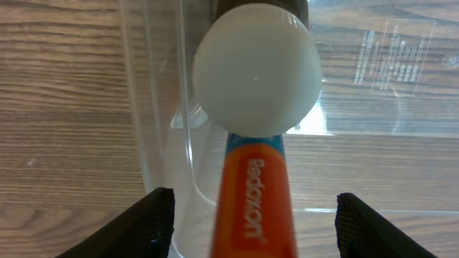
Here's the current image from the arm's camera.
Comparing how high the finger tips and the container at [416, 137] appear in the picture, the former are lower.
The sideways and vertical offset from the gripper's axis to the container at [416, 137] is 11.6 centimeters right and 4.2 centimeters down.
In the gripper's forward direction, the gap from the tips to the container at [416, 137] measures 10.4 centimeters.
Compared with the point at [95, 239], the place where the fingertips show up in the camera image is higher.
